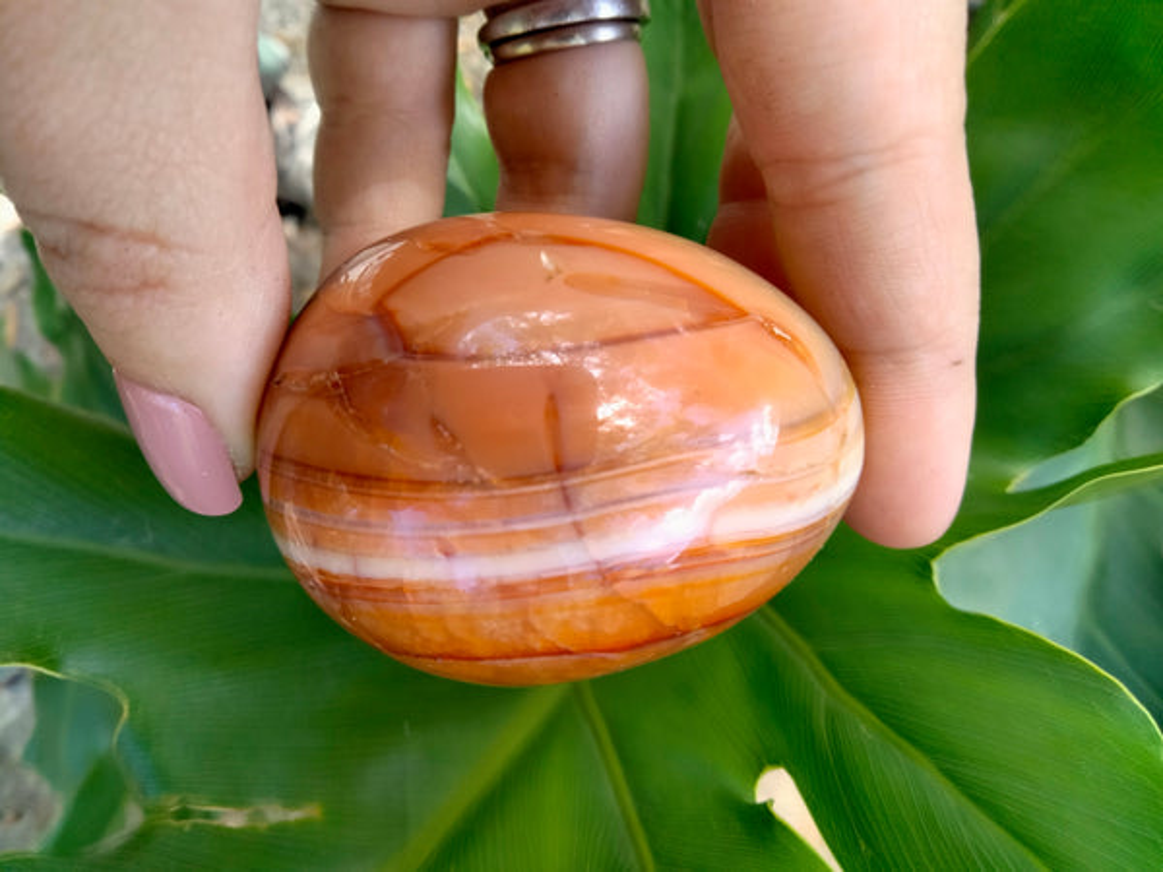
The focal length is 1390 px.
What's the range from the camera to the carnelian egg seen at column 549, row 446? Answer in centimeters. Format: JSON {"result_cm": 12.7}
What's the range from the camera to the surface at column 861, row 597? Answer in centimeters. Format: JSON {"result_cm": 17.6}
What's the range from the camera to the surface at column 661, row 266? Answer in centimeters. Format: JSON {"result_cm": 13.8}
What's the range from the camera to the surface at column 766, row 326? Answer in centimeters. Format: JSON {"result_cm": 13.8}
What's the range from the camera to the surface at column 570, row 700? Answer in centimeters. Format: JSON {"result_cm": 18.3}
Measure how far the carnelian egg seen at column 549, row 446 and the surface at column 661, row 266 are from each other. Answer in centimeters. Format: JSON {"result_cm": 2.4}
